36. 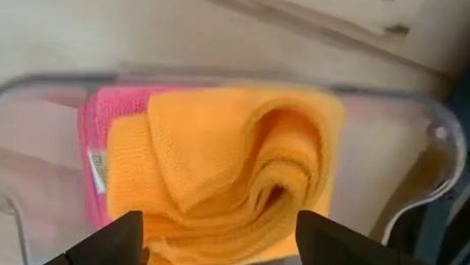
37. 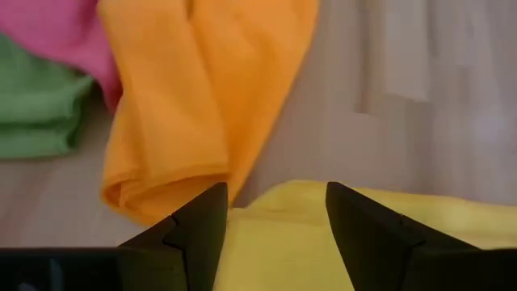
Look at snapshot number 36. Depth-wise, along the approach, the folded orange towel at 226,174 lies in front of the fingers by 0.07 m.
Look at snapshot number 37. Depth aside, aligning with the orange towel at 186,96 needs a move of 0.05 m left and 0.03 m up.
